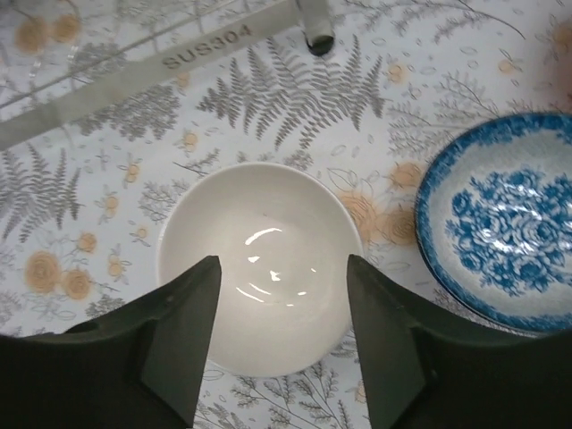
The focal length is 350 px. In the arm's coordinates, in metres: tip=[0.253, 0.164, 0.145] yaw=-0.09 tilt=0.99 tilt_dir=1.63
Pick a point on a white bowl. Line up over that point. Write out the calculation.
White bowl: at (281, 232)
Where the gripper would land: (311, 260)
Offset right in the image ≈ -0.021 m
Offset up in the image ≈ 0.018 m
Image right, in the arm's axes = (cos(yaw), sin(yaw)) = (cos(-0.09), sin(-0.09)) = (0.996, -0.090)
Image up, in the arm's axes = (-sin(yaw), cos(yaw)) = (0.090, 0.996)
Move = offset right × image right + offset up × image up = -0.021 × (0.996, -0.090) + 0.018 × (0.090, 0.996) = (-0.019, 0.020) m
Target = tip + move = (0.253, 0.164) + (-0.019, 0.020) = (0.234, 0.184) m
Length of the move = √((-0.019)² + 0.020²) = 0.028 m
Already lined up (within 0.02 m)? 0.028 ≥ 0.02, so no
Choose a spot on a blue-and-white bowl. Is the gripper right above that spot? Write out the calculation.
Blue-and-white bowl: at (493, 214)
Where the gripper would land: (311, 260)
Offset right in the image ≈ 0.115 m
Offset up in the image ≈ 0.029 m
Image right, in the arm's axes = (cos(yaw), sin(yaw)) = (cos(-0.09), sin(-0.09)) = (0.996, -0.090)
Image up, in the arm's axes = (-sin(yaw), cos(yaw)) = (0.090, 0.996)
Move = offset right × image right + offset up × image up = 0.115 × (0.996, -0.090) + 0.029 × (0.090, 0.996) = (0.117, 0.019) m
Target = tip + move = (0.253, 0.164) + (0.117, 0.019) = (0.370, 0.183) m
Length of the move = √(0.117² + 0.019²) = 0.119 m
Lined up (within 0.02 m)? 0.119 ≥ 0.02, so no
